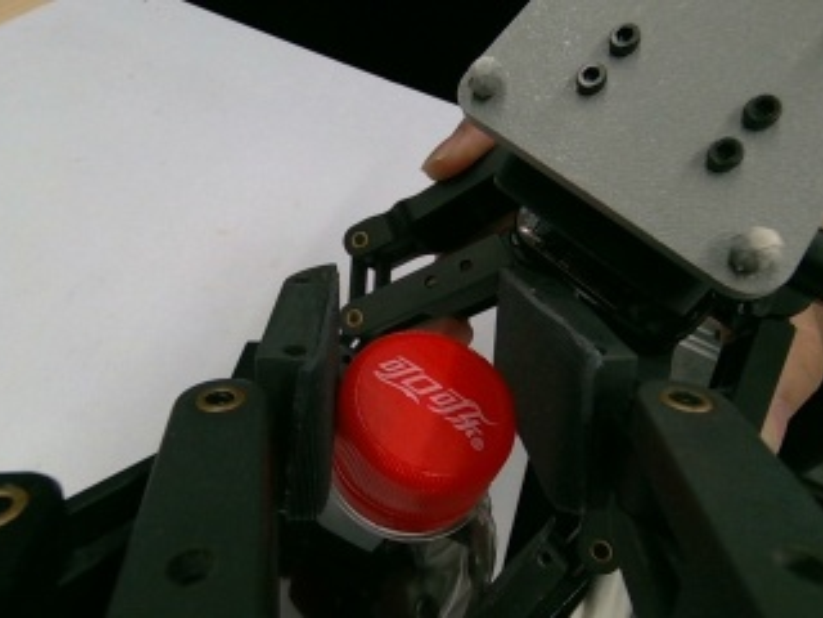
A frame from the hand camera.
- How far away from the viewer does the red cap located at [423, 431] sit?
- 3.2 in from the camera.
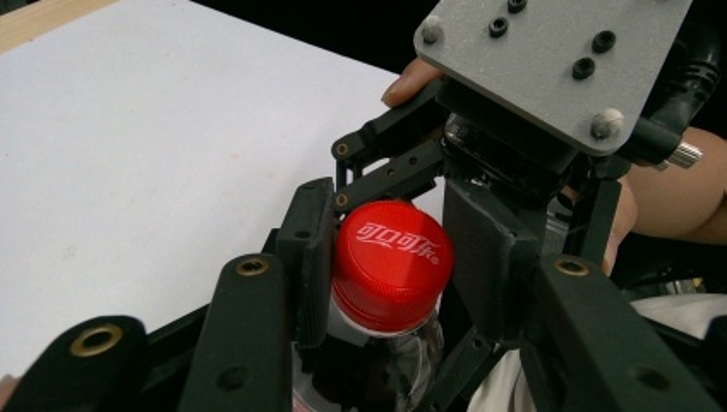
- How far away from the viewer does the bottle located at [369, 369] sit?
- 5.1 in from the camera.
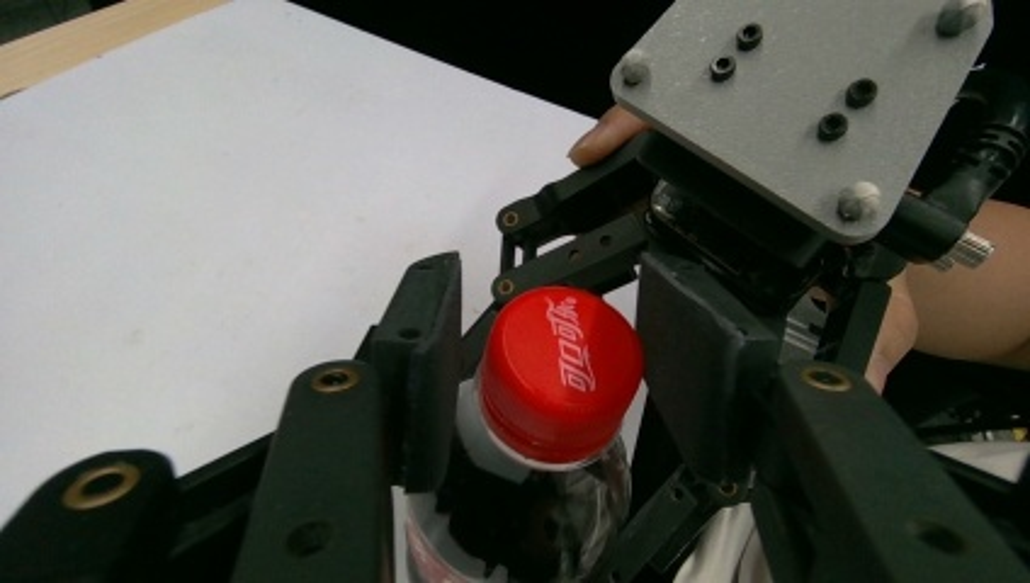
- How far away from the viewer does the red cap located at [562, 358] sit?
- 4.0 in from the camera.
